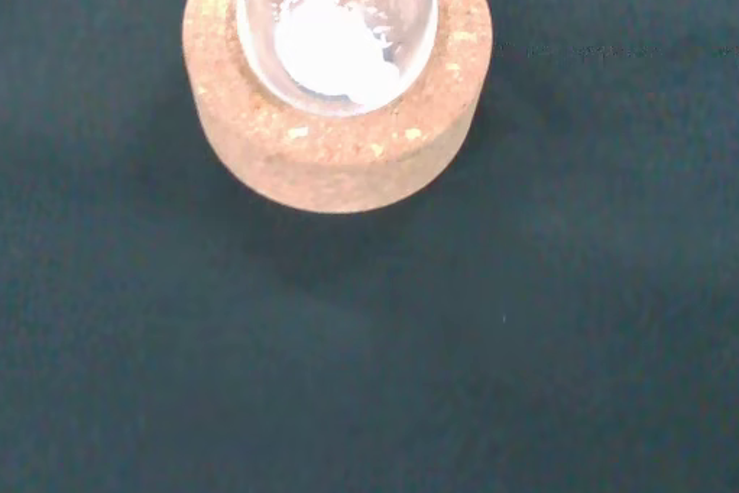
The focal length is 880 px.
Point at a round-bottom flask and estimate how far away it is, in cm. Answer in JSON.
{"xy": [336, 9], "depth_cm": 20.0}
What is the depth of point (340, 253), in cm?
23.2
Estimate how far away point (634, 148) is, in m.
0.246
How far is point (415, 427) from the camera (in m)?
0.215
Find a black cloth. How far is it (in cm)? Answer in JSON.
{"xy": [517, 383], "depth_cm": 22.0}
